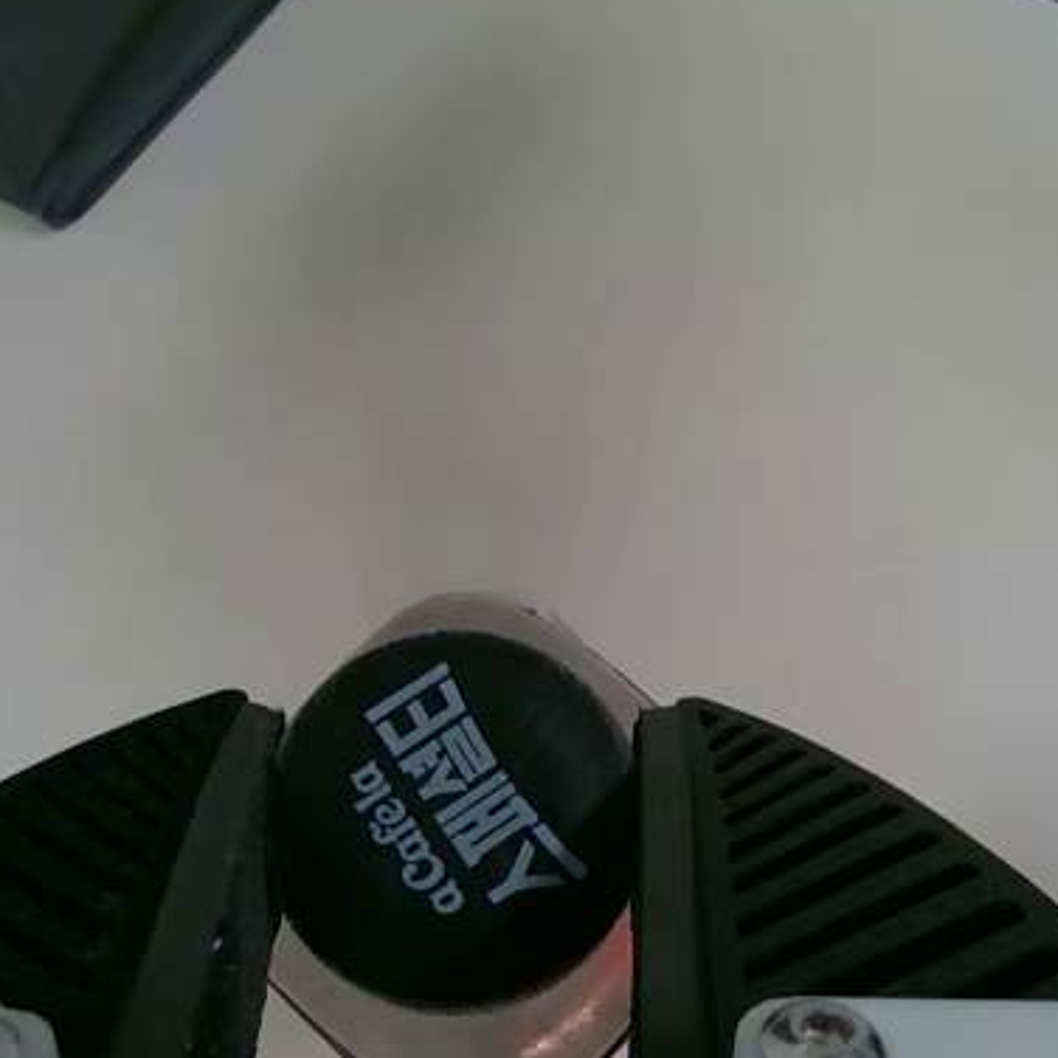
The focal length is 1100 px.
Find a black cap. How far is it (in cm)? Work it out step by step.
Position in the image: (454, 778)
Edge pixels: (455, 631), (455, 1008)
Apparent span = 1008 − 631 = 377 px
True span ≈ 4.0 cm
Distance = focal length × true span / apparent span = 1100 × 4.0 / 377 = 11.7 cm
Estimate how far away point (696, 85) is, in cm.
41.3
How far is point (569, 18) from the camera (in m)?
0.428
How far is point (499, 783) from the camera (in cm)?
11.4
